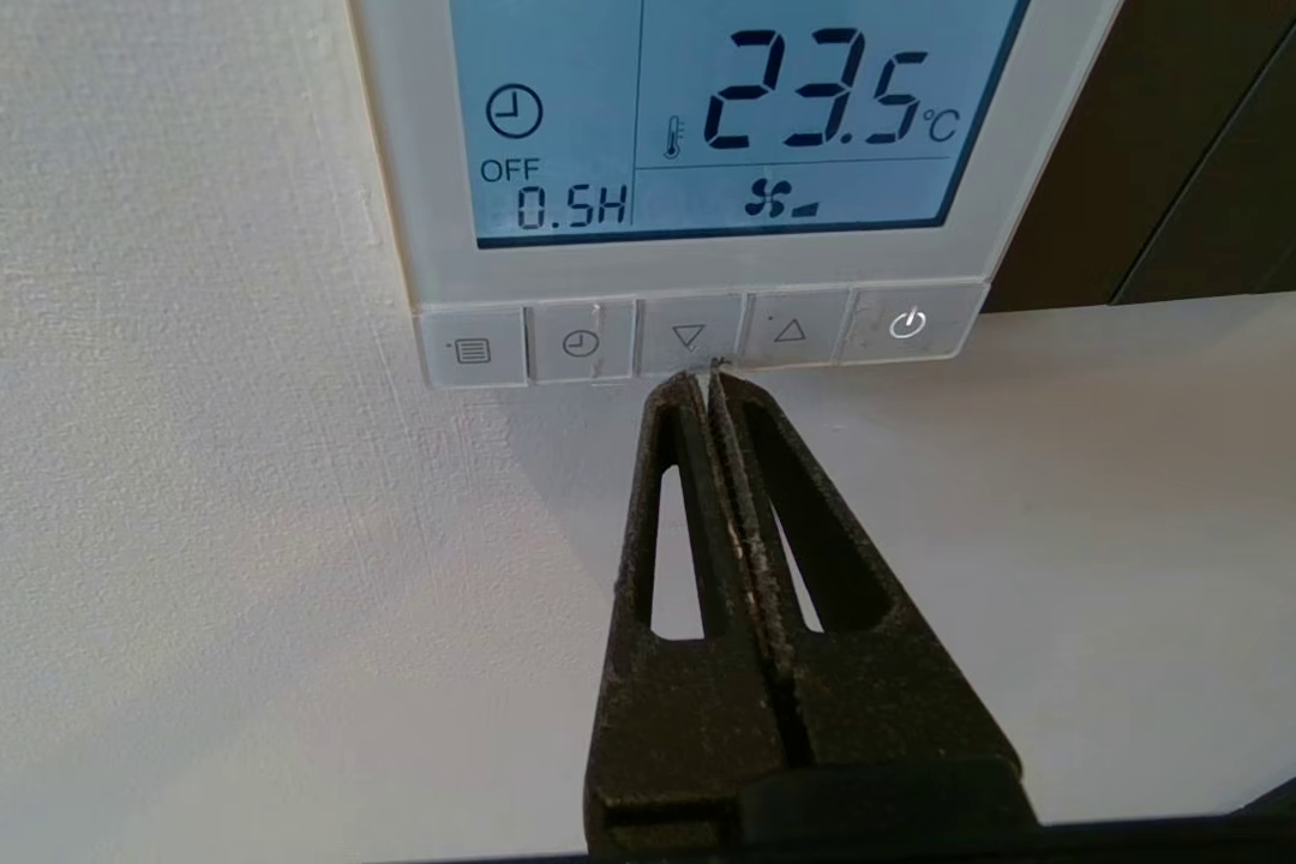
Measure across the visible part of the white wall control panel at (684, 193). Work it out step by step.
True size ≈ 8.2 cm
Opposite edges: (388, 193), (1032, 193)
Size in the image = 1032 - 388 = 644 px
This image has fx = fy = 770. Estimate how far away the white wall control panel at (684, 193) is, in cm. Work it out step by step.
Distance = focal length · true size / size in the image = 770 · 8.2 / 644 = 9.8 cm
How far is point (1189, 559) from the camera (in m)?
0.212
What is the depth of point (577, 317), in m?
0.106
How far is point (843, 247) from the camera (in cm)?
10.3
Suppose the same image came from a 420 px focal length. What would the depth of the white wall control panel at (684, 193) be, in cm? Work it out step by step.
Distance = focal length · true size / size in the image = 420 · 8.2 / 644 = 5.3 cm
